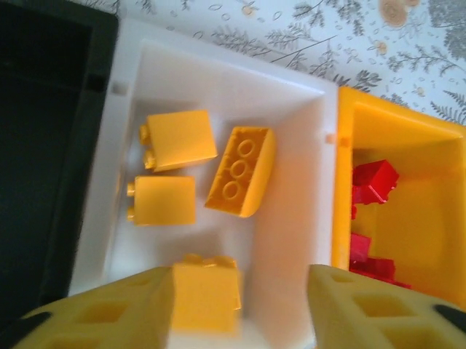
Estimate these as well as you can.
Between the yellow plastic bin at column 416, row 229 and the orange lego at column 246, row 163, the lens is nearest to the orange lego.
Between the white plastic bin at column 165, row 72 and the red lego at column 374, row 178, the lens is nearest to the white plastic bin.
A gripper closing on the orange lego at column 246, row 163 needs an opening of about 1.4 inches.
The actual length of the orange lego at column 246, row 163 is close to 2.5 inches.
